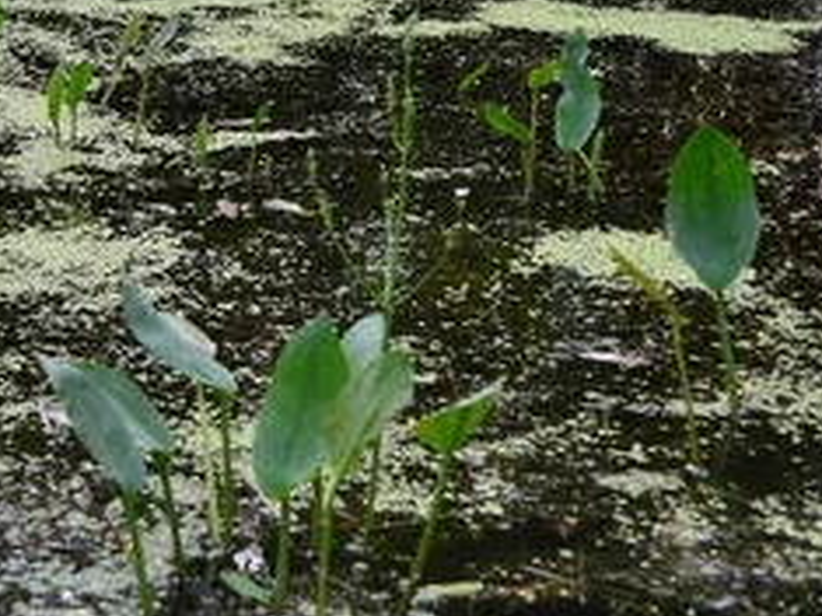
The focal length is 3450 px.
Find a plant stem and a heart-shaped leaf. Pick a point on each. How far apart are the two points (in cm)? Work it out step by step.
Plant stem: at (323, 561), depth ≈ 257.9 cm
Heart-shaped leaf: at (299, 411), depth ≈ 261.5 cm
Offset in the image plane ≈ 11.1 cm
Depth offset = 261.5 − 257.9 = 3.6 cm
Straight-line distance = √(offset in the image plane² + depth offset²) = √(11.1² + 3.6²) = 11.7 cm
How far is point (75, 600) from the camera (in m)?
2.651
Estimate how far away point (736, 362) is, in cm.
314.9
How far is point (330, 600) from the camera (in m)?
2.652
